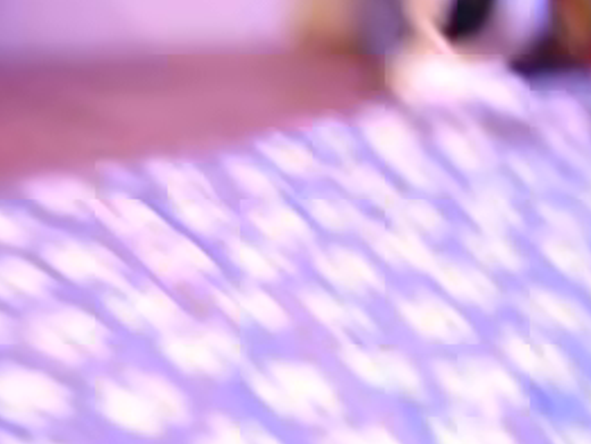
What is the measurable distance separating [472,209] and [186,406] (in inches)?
9.60

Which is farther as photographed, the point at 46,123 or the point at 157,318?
the point at 46,123

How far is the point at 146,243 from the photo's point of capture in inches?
19.25

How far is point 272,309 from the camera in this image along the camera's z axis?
17.74 inches

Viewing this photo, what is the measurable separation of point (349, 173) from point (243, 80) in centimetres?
15.8

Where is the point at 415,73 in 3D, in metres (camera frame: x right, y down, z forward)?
(0.077, -0.095, 0.675)

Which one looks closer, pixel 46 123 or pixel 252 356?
pixel 252 356

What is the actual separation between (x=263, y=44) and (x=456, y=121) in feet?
0.66

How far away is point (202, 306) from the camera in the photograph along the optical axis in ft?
1.46

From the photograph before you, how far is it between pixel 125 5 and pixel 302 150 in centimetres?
22.2

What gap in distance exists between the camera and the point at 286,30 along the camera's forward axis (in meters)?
0.81

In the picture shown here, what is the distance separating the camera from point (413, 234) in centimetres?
53.1

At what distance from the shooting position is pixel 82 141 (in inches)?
23.20

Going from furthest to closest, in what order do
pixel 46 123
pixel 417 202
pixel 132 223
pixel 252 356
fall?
1. pixel 46 123
2. pixel 417 202
3. pixel 132 223
4. pixel 252 356

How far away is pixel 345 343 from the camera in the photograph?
1.416 ft

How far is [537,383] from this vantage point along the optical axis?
1.388ft

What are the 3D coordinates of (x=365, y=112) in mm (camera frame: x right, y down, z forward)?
(45, -70, 669)

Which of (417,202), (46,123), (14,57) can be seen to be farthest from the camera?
(14,57)

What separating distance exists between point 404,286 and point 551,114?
227mm

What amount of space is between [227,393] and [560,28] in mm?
386

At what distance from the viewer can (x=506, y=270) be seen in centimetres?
50.8

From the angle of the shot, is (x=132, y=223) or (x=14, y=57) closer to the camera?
(x=132, y=223)

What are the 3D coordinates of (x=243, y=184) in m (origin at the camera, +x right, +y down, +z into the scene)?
(-0.029, -0.020, 0.561)
